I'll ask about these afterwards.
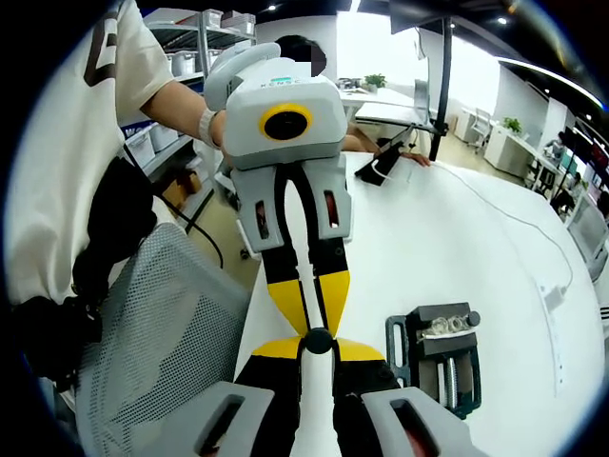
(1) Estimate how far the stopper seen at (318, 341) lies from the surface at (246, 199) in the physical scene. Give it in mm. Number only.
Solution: 104
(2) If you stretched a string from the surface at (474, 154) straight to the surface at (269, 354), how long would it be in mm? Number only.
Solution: 4509
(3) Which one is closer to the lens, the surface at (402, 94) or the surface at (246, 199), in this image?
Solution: surface at (246, 199)
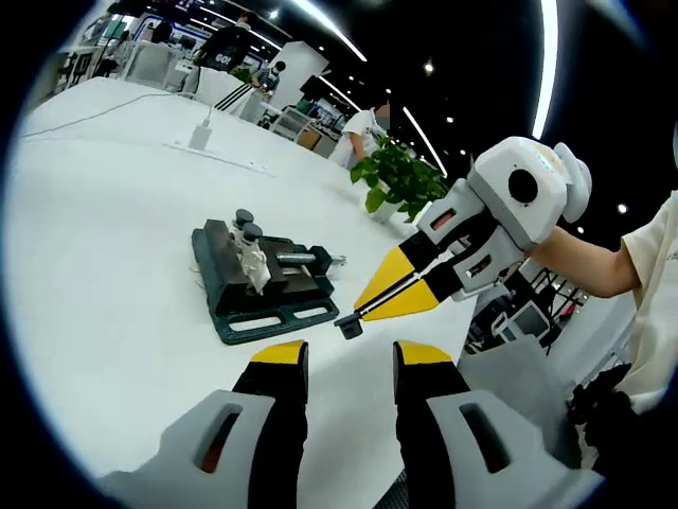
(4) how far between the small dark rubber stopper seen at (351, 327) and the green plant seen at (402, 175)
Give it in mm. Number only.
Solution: 681
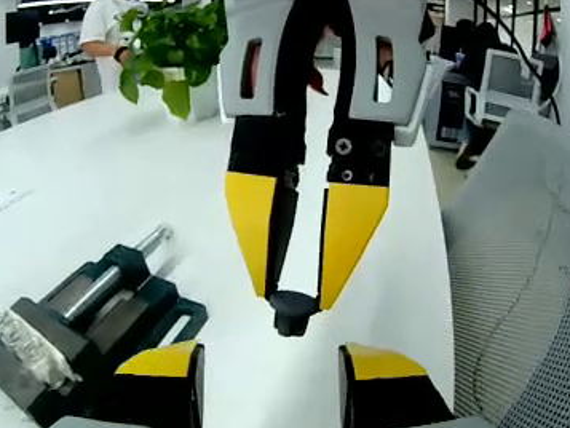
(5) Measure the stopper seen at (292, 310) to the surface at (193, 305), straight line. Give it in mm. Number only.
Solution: 146
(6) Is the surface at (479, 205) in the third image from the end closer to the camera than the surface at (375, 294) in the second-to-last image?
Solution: no
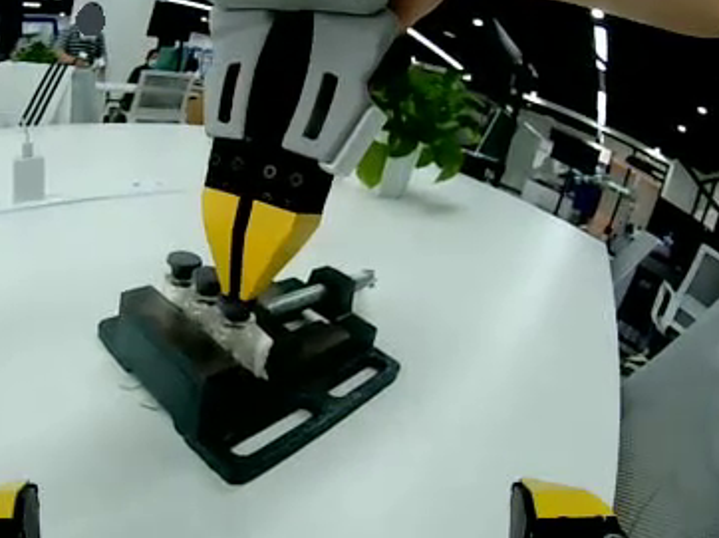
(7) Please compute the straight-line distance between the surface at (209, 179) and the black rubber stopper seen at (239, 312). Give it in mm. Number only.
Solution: 59
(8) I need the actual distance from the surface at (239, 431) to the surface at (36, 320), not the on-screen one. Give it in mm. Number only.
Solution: 152
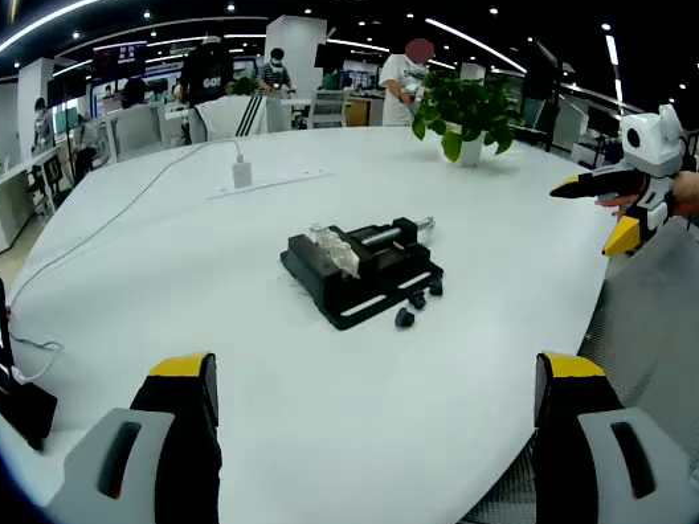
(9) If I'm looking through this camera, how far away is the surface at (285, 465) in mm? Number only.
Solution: 146
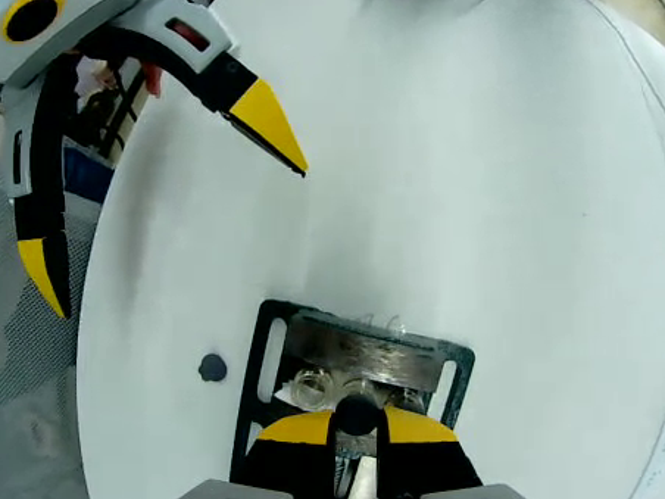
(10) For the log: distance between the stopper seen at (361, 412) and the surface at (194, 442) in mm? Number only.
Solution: 155
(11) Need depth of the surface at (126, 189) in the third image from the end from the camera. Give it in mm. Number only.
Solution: 464
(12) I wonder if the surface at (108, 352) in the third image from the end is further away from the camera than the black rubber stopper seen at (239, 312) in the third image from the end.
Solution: yes
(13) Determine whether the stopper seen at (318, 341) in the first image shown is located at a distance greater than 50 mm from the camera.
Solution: yes
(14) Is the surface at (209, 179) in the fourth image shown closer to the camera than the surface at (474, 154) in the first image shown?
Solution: yes
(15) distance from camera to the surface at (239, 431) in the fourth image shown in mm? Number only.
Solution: 184
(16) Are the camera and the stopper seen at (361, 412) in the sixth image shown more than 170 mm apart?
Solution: no
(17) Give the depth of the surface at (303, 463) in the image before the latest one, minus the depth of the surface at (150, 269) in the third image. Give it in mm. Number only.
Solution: -138
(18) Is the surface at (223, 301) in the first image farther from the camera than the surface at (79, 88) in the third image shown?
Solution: no
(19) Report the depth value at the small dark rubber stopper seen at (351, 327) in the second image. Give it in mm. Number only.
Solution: 133
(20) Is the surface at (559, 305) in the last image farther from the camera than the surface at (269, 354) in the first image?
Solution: yes
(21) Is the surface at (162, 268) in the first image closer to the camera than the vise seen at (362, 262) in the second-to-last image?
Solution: yes
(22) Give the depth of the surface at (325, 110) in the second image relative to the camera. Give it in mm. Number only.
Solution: 4932
